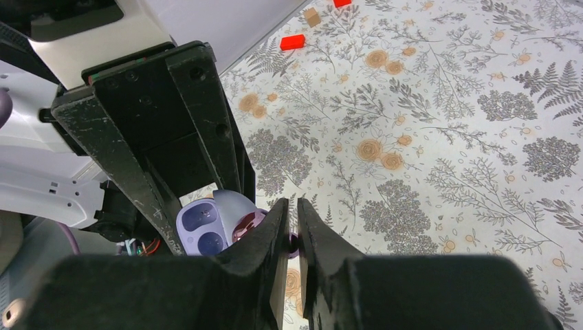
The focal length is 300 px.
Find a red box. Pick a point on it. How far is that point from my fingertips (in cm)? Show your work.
Where the fingertips would meet: pixel (292, 205), depth ≈ 14.9 cm
Red box: pixel (292, 42), depth ≈ 62.2 cm
Forward = object depth - fingertip depth = 62.2 - 14.9 = 47.3 cm
Right of the fingertips ≈ -0.3 cm
Down from the fingertips ≈ -28.2 cm
Distance = sqrt(forward^2 + right^2 + down^2) = sqrt(47.3^2 + (-0.3)^2 + (-28.2)^2) = 55.1 cm
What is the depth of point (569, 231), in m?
0.341
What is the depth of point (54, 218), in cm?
41.2
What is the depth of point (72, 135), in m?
0.141
